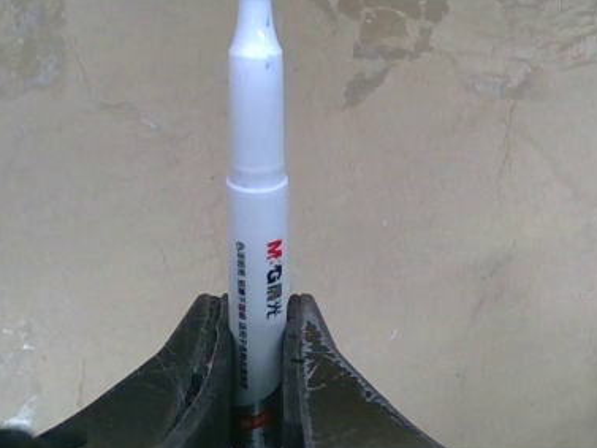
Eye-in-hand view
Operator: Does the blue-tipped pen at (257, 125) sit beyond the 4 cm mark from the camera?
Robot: yes
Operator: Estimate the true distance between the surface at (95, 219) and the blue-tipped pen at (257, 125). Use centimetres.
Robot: 25.3
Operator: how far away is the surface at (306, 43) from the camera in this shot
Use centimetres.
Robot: 37.0
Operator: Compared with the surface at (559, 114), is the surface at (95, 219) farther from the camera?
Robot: no
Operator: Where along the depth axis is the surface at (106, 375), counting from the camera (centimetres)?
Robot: 32.6
